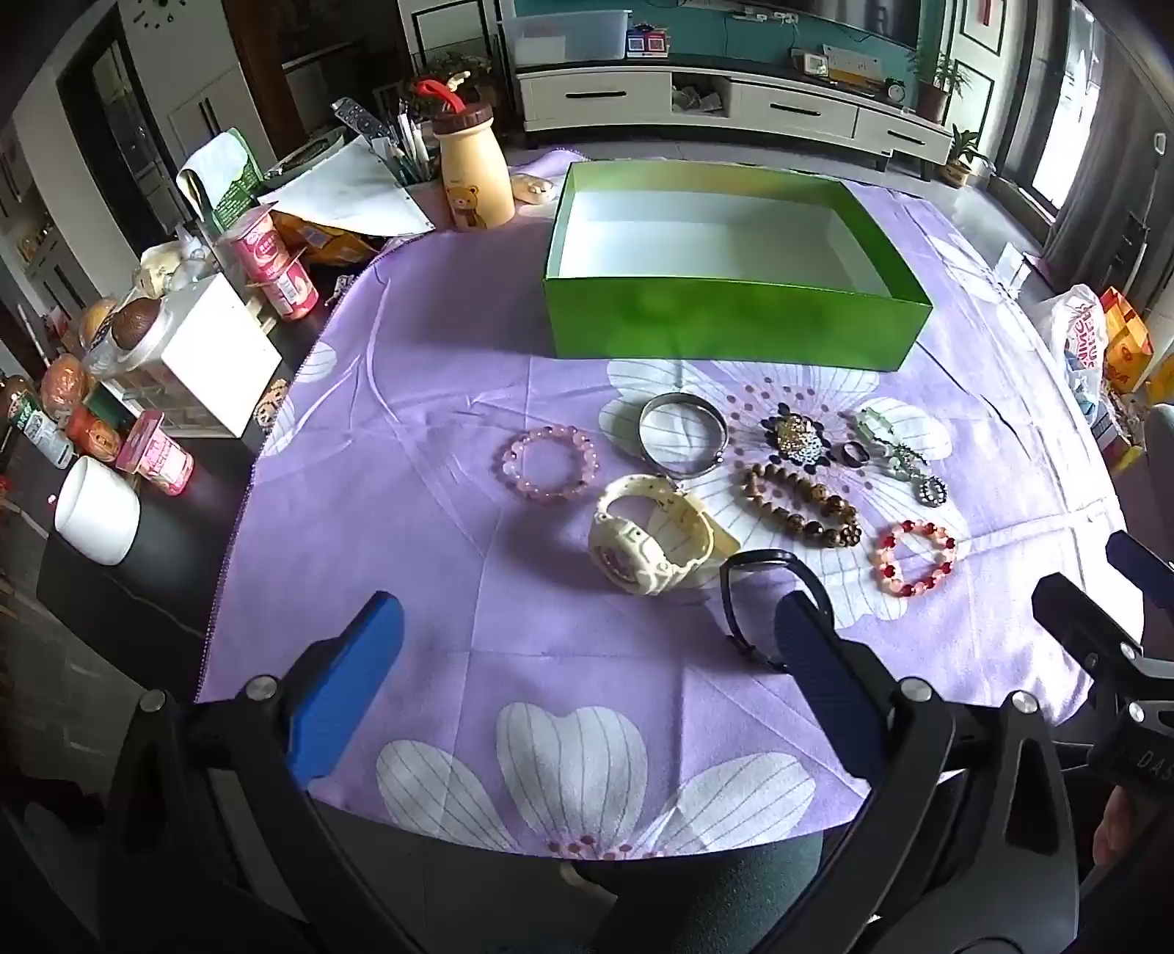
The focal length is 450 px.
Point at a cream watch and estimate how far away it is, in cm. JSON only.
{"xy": [625, 551], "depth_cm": 20.9}
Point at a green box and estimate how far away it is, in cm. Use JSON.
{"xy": [670, 260], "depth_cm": 37.9}
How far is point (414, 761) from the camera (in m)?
0.19
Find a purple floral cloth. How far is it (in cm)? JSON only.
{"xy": [548, 710], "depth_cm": 20.6}
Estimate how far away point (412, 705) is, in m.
0.21
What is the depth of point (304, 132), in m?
1.69
